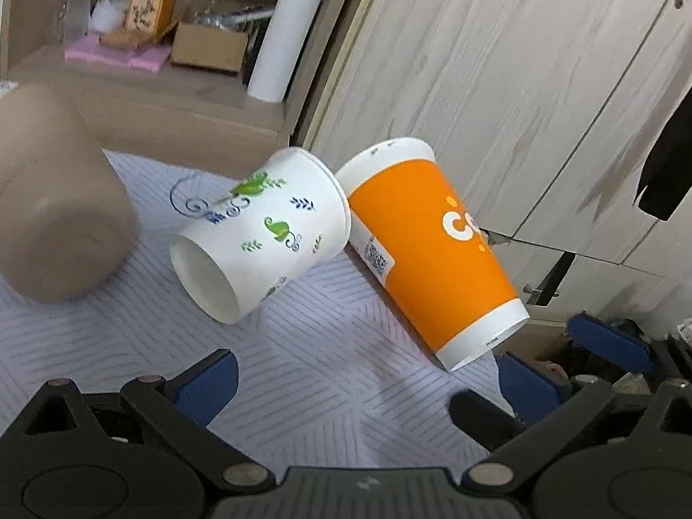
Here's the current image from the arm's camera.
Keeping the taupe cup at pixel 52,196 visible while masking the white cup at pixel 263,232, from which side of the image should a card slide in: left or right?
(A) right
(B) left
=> A
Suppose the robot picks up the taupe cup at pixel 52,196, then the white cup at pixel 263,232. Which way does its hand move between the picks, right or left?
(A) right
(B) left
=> A
